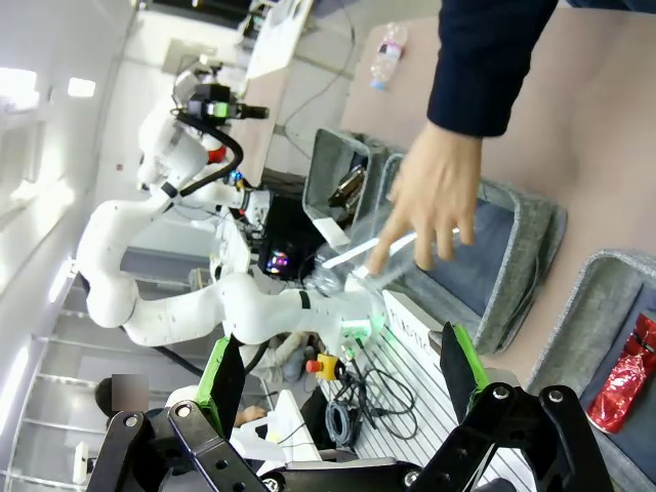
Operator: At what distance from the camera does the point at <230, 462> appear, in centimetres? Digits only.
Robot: 8.5
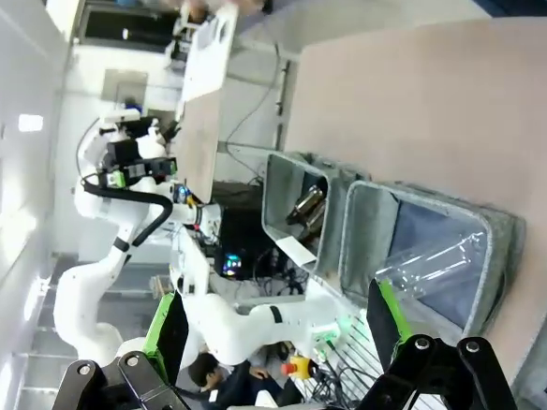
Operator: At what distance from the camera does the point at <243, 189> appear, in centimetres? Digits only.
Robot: 245.1
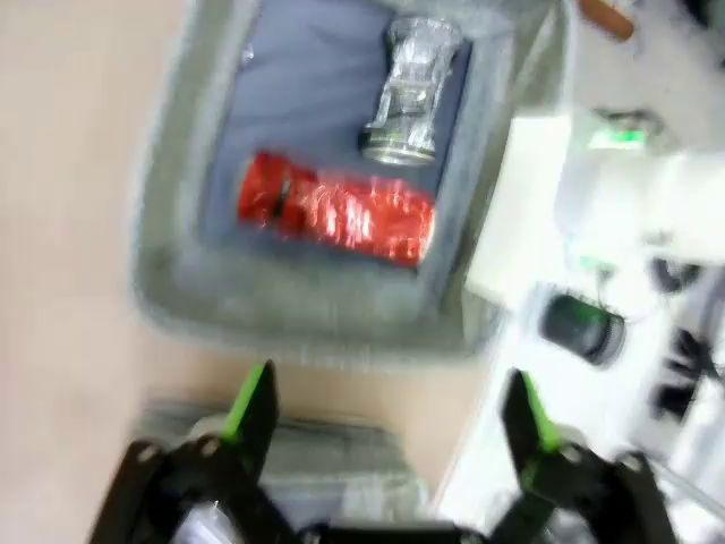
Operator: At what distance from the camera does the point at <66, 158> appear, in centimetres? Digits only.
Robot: 24.0
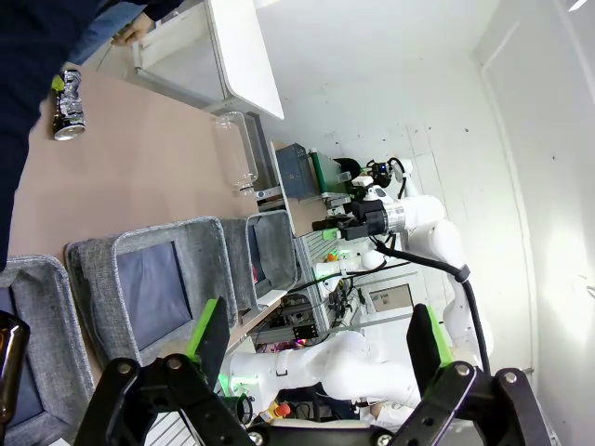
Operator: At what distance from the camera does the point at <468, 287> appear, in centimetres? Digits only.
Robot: 71.9
